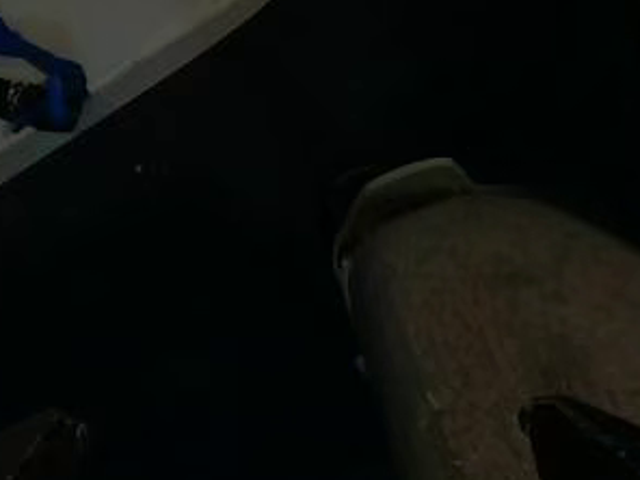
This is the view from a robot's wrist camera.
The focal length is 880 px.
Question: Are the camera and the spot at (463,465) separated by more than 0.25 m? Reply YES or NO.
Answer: NO

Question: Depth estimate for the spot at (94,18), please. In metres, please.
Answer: 0.388 m

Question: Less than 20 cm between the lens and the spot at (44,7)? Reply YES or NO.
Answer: NO

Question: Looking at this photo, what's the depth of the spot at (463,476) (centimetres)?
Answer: 12.9 cm

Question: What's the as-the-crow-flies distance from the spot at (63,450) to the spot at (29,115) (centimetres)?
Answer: 31.4 cm

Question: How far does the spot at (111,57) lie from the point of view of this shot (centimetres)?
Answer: 39.2 cm

